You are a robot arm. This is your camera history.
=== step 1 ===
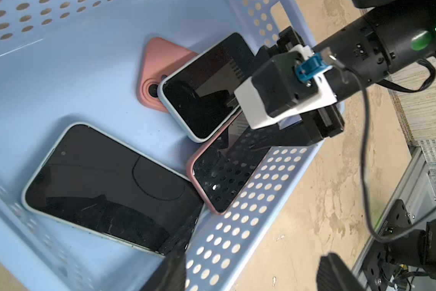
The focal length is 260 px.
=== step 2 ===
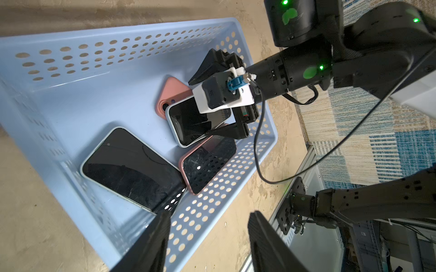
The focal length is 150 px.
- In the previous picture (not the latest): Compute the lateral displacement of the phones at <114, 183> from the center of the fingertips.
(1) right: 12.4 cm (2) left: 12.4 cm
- (2)
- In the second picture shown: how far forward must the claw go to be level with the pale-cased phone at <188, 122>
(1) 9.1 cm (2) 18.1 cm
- (2)
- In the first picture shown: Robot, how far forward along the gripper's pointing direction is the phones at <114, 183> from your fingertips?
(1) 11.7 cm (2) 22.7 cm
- (1)
